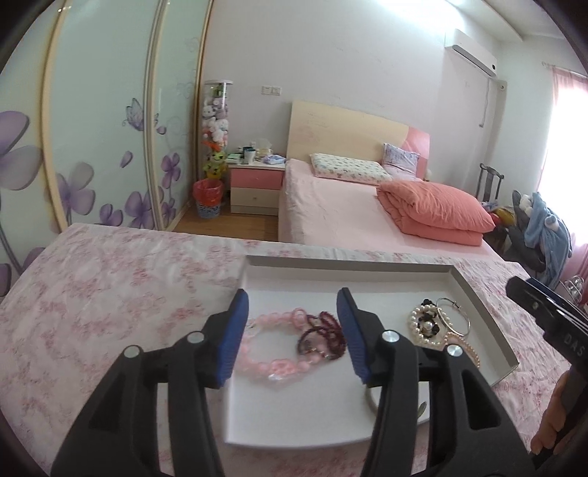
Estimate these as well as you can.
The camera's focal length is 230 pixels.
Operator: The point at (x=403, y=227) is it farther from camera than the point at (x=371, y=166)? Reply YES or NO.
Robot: NO
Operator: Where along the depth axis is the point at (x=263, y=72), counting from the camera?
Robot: Maybe 1.62 m.
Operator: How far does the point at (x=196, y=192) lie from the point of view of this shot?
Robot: Depth: 1.74 m.
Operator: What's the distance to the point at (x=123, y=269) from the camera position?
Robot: Estimated at 0.25 m.
